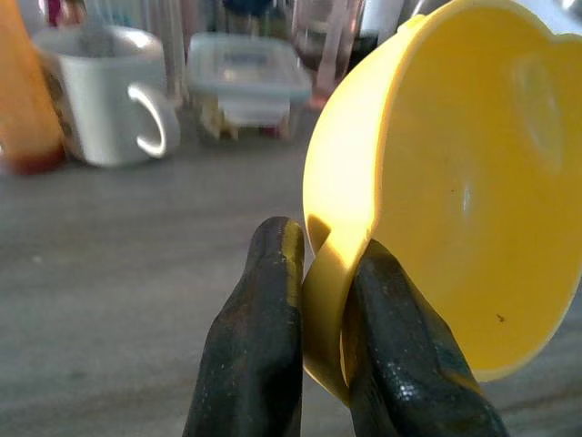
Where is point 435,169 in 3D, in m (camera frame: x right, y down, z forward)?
(0.063, -0.020, 0.162)

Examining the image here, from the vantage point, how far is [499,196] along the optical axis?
16.3 centimetres

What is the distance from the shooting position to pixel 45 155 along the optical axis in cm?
28.2

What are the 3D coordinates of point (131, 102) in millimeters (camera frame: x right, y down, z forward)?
(-118, -83, 270)

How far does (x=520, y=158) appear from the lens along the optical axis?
6.19 inches

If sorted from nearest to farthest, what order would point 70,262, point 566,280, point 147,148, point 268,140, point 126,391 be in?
1. point 566,280
2. point 126,391
3. point 70,262
4. point 147,148
5. point 268,140

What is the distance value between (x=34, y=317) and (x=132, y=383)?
2.72 inches

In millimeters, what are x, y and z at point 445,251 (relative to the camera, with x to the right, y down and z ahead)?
(68, 16, 163)

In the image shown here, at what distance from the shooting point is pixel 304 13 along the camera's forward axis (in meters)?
0.40

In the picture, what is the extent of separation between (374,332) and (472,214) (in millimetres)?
126

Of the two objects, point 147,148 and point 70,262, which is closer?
point 70,262

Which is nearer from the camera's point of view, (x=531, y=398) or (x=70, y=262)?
(x=531, y=398)

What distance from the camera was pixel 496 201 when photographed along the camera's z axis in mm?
163

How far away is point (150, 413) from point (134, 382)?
0.02 m

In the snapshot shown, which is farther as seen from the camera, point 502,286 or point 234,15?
point 234,15

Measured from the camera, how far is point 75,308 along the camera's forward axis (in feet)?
0.65

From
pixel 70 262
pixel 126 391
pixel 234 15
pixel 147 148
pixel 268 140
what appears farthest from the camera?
pixel 234 15

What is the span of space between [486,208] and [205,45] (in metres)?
0.33

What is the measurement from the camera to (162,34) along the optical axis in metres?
0.36

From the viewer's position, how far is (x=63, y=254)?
0.23 metres

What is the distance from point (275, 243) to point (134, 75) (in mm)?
241

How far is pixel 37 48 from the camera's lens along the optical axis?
0.25 m

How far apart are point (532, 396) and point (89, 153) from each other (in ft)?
1.08
